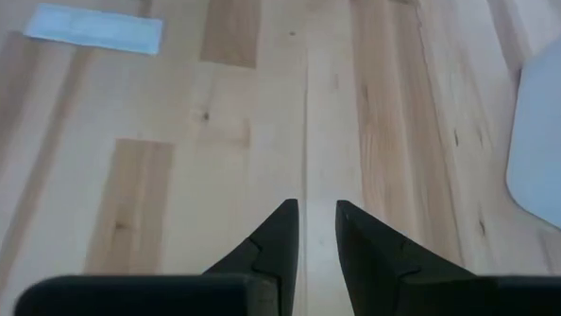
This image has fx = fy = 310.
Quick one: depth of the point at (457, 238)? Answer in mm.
It's about 230 mm away.
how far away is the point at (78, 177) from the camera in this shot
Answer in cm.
19.7 cm, roughly.
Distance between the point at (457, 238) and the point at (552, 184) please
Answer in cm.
Roughly 7.9 cm.
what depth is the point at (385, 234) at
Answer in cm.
It's about 7.7 cm away.
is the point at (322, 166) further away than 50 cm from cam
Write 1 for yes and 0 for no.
0
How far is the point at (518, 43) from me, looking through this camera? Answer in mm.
Close to 334 mm.
